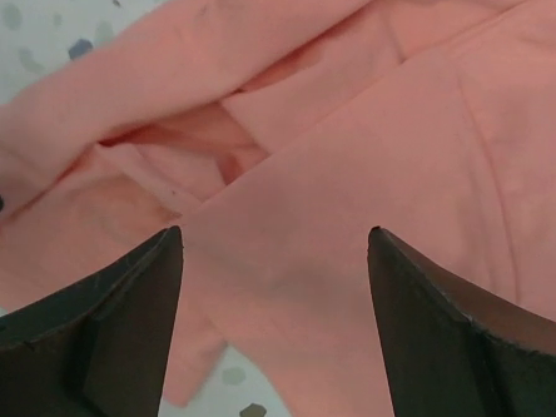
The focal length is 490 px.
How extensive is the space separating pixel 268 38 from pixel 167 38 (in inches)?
2.29

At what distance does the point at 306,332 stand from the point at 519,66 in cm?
18.0

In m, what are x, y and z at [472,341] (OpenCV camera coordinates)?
(0.028, 0.019, 0.072)

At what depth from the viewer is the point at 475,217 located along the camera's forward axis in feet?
0.843

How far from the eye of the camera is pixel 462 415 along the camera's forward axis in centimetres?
7.6

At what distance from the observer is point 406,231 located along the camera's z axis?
26.3 centimetres

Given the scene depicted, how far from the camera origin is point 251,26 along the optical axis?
233 millimetres

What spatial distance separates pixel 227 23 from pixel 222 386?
201 mm

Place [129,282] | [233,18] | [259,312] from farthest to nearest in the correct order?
[259,312] → [233,18] → [129,282]

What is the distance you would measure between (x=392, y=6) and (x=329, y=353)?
0.190 meters

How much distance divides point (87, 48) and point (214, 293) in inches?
6.26

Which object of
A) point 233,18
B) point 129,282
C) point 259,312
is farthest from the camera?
point 259,312

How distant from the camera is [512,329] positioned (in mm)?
75

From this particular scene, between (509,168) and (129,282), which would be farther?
(509,168)

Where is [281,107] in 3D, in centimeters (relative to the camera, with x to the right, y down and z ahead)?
(0.2, -5.0, 24.0)

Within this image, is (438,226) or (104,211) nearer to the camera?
(438,226)

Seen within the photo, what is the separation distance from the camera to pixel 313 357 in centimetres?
27.9

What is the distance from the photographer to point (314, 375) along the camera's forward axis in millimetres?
281

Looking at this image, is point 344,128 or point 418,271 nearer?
point 418,271

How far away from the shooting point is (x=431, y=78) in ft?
0.823

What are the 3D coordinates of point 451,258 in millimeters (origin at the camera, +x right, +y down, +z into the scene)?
(91, 26, 260)

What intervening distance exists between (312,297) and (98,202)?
13.5 cm

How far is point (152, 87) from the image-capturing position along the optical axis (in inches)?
9.62
